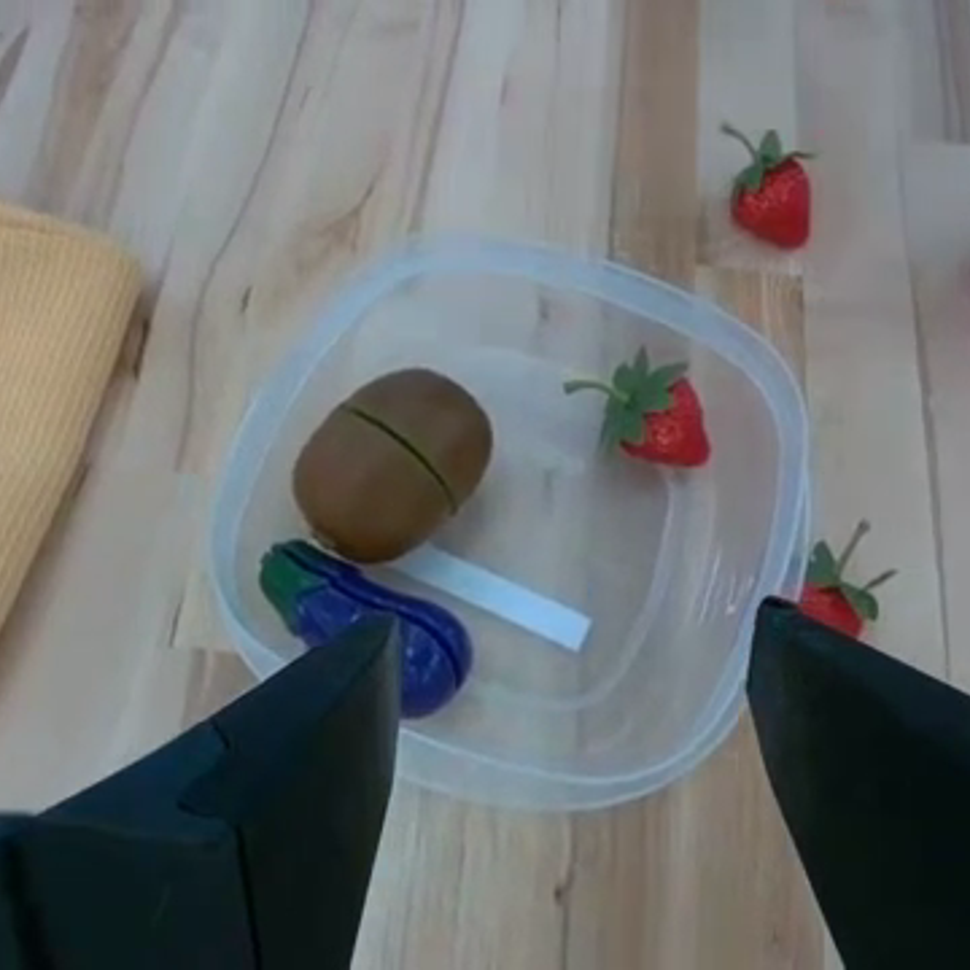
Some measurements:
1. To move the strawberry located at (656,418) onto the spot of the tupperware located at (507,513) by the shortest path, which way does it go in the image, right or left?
left
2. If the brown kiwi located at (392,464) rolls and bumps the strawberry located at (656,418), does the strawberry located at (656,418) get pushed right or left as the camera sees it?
right
